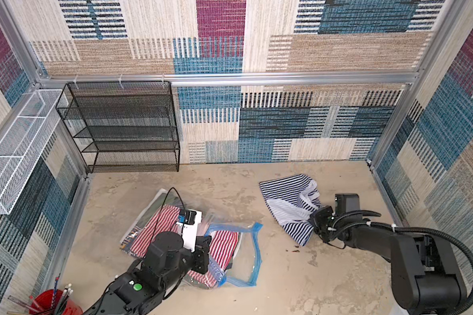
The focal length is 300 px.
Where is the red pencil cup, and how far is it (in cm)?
(53, 310), 80.1 cm
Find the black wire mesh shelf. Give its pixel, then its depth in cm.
(111, 122), 110.2 cm
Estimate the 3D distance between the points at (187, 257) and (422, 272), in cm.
43.7
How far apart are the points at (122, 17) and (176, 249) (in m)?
0.659
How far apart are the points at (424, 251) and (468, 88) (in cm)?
52.8
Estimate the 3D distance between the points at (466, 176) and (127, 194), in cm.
106.5
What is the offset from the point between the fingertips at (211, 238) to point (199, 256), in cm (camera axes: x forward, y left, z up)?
-9.9, 2.5, -2.6
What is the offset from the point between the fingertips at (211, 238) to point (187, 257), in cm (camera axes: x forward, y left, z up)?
-11.1, 4.9, -2.5
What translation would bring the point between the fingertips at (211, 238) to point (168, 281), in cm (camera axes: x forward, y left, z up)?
-16.6, 8.2, -6.2
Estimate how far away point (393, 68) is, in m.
0.961
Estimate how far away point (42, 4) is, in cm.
79.6
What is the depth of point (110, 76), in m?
0.952
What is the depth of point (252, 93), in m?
1.028
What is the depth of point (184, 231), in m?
0.664
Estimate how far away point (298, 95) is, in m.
1.040
